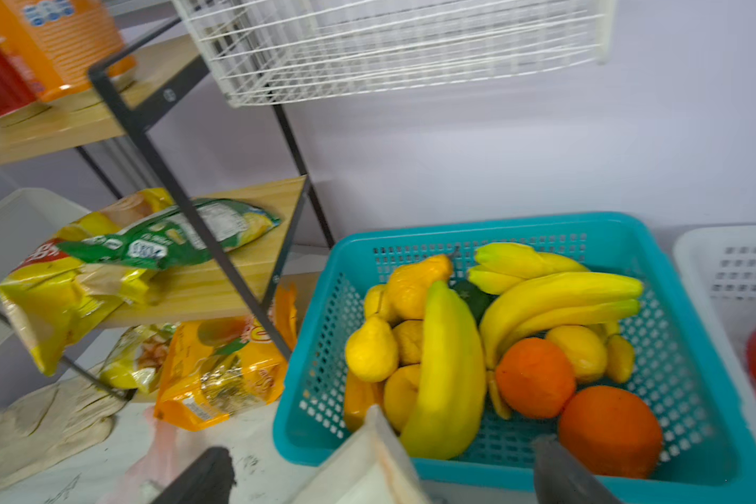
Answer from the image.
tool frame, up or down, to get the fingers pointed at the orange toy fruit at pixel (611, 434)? down
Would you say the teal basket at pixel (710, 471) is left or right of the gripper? right
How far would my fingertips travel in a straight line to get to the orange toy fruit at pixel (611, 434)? 27.8 cm
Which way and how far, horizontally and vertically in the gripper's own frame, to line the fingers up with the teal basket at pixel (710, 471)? 22.9 cm right, 14.3 cm down
